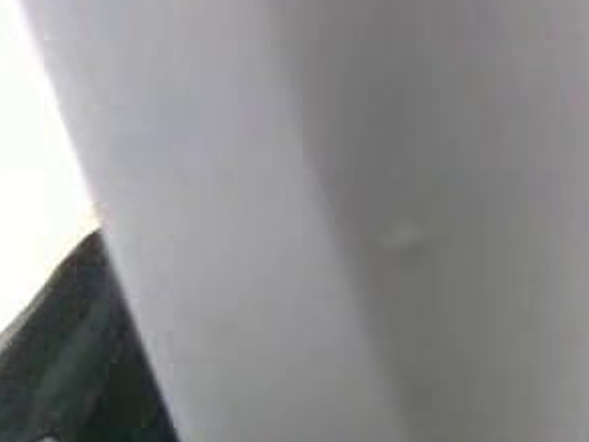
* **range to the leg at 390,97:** 2 inches
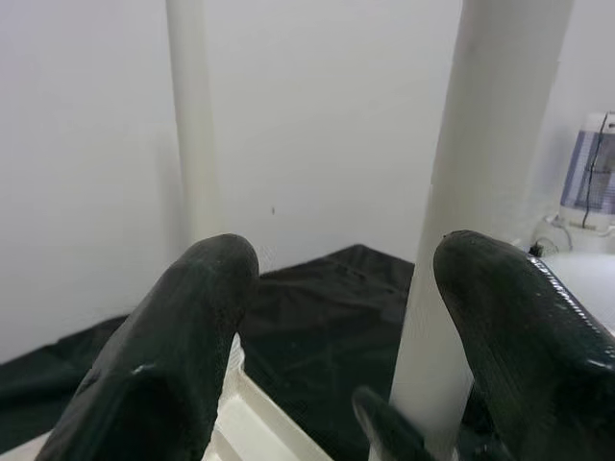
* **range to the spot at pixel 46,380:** 16 inches
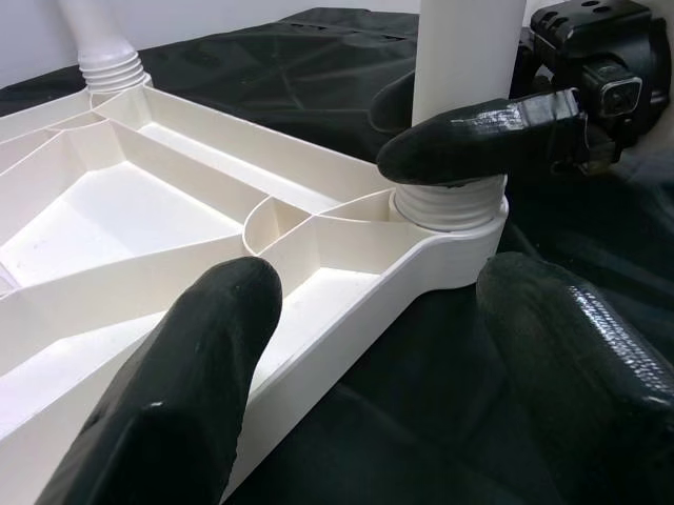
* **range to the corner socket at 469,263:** 7 inches
